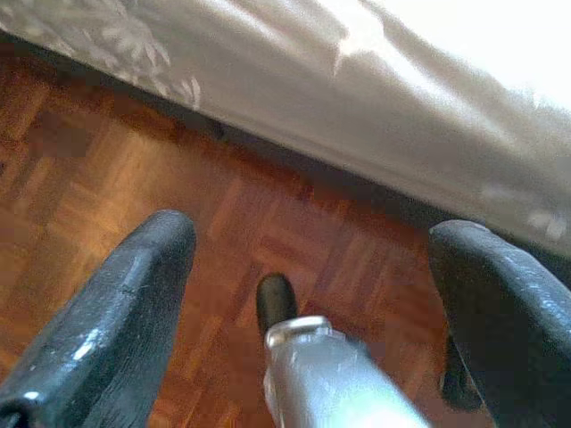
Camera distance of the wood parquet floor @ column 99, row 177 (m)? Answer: Roughly 0.697 m.
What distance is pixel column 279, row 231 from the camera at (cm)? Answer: Roughly 68.5 cm.
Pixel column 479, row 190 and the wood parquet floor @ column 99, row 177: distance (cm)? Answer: Roughly 65.8 cm.
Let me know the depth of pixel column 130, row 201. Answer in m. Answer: Roughly 0.691 m.
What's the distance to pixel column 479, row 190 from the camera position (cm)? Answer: Roughly 37.7 cm.
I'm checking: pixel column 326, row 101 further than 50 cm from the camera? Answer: No.
